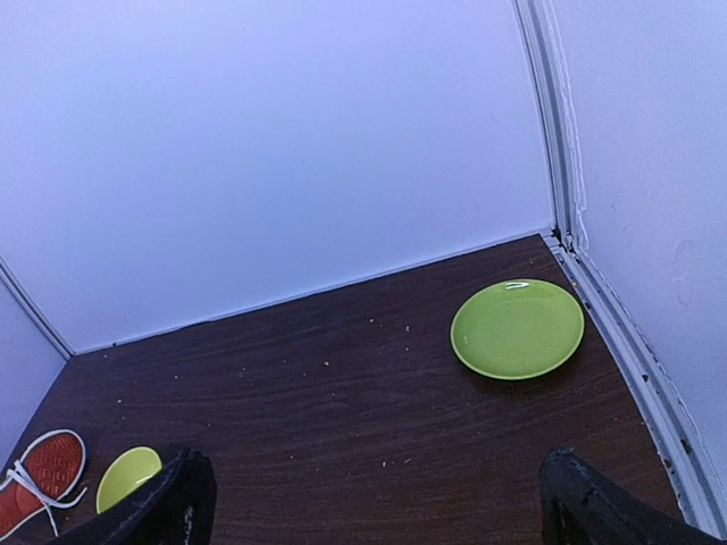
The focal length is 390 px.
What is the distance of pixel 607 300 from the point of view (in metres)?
0.418

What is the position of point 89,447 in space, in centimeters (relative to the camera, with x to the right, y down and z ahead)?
(-46.8, 29.7, 47.8)

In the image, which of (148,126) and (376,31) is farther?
(148,126)

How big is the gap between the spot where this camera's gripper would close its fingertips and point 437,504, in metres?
0.249

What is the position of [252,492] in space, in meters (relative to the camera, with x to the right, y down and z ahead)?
(-0.124, 0.236, 0.351)

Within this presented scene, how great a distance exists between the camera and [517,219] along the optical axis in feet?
1.793

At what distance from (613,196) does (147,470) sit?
641mm

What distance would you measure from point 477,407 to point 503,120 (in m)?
0.359

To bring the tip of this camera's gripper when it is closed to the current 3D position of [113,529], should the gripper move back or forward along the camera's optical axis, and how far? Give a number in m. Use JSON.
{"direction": "back", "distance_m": 0.041}

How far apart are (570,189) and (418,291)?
0.257 meters

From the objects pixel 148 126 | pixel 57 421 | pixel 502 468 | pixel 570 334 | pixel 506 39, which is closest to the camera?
pixel 502 468

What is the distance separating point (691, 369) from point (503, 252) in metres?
0.316

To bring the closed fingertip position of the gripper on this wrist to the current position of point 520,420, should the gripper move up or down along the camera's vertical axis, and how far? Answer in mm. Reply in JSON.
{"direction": "down", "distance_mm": 86}

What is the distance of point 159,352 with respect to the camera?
641mm

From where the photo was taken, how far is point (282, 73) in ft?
1.469

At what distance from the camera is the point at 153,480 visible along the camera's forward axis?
0.071 meters

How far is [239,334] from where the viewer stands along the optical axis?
60.2 centimetres

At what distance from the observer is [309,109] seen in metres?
0.475

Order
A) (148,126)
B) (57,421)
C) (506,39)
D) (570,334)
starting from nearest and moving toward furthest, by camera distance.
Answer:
(570,334)
(506,39)
(148,126)
(57,421)

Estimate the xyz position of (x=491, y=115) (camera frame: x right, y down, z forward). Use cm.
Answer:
(16.1, -20.5, 46.4)

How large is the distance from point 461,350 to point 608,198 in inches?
9.55

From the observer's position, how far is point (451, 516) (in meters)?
0.272

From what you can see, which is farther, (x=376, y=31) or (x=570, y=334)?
(x=376, y=31)

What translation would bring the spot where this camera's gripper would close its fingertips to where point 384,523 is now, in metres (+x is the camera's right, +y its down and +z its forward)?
(0.012, 0.166, 0.194)

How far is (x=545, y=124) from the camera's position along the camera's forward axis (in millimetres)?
443

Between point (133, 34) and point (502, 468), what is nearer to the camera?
point (502, 468)

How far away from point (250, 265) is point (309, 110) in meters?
0.272
